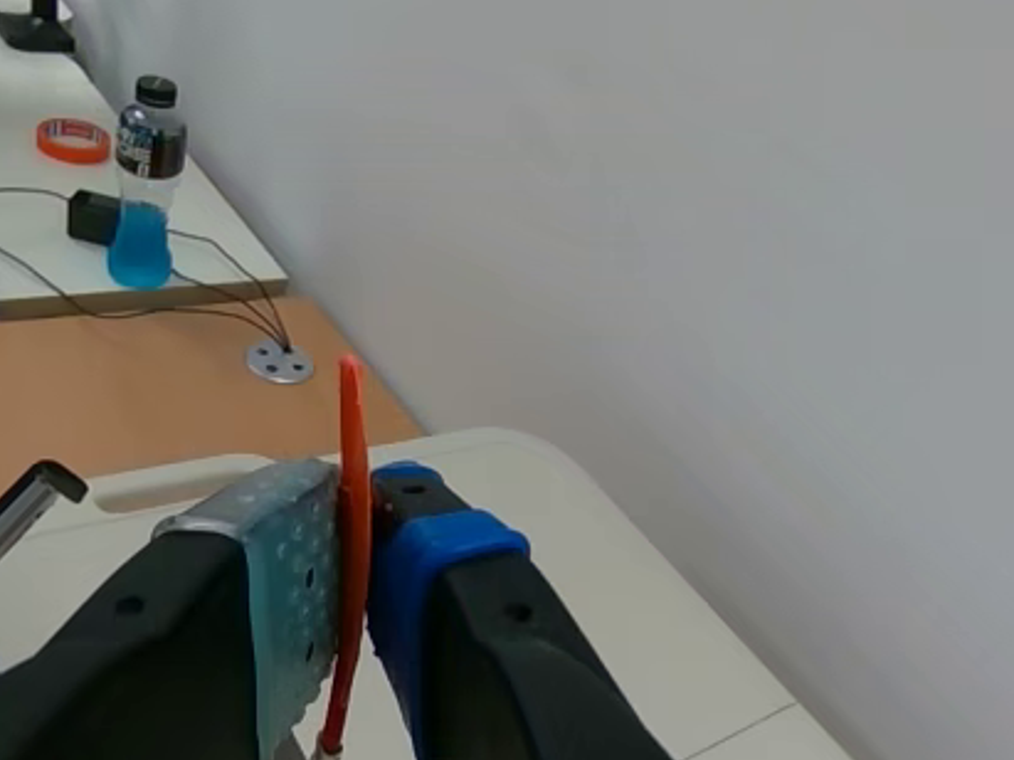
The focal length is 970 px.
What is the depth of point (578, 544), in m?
0.620
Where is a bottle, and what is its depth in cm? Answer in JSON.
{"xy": [149, 149], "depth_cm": 96.5}
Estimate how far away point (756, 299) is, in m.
0.678
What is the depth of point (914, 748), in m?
0.644
